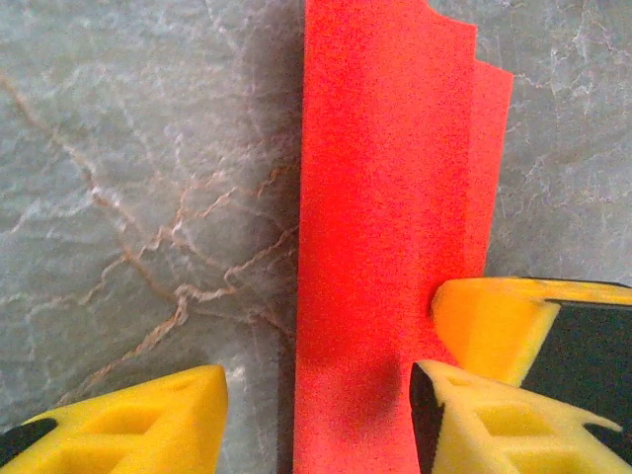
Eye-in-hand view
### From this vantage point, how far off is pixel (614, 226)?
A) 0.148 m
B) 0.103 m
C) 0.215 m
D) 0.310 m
C

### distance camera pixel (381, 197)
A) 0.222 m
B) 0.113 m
B

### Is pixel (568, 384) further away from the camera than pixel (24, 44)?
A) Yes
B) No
A

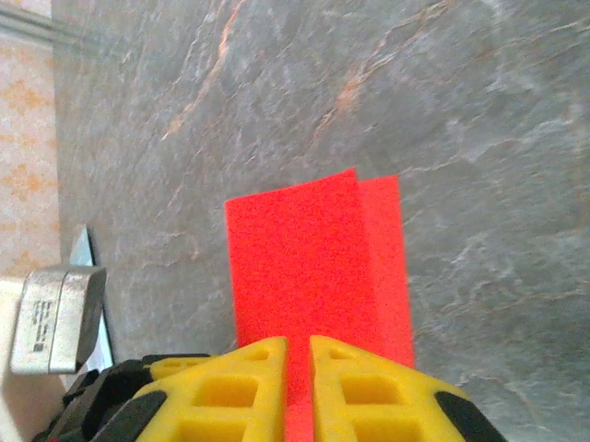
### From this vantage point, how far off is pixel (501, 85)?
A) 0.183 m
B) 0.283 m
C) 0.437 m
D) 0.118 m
D

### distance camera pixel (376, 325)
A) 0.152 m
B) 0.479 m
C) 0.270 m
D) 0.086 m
A

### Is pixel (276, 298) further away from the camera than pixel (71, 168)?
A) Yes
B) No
B

